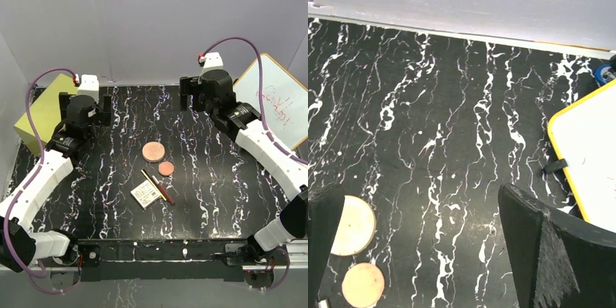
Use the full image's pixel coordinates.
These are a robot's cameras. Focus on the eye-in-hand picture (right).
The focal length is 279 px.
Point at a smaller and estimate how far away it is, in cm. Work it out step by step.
Pixel: (362, 284)
Edge pixels: (341, 284), (384, 284)
Apparent span = 384 - 341 = 43 px
Physical span: about 6.1 cm
Depth = focal length * physical span / apparent span = 279 * 6.1 / 43 = 39.6 cm
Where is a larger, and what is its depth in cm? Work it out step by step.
Pixel: (354, 225)
Edge pixels: (349, 255), (363, 200)
Apparent span = sqrt((363 - 349)^2 + (255 - 200)^2) = 57 px
Physical span: about 8.0 cm
Depth = focal length * physical span / apparent span = 279 * 8.0 / 57 = 39.2 cm
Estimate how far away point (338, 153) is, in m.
0.46
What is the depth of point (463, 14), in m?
0.49
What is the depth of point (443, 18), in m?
0.50
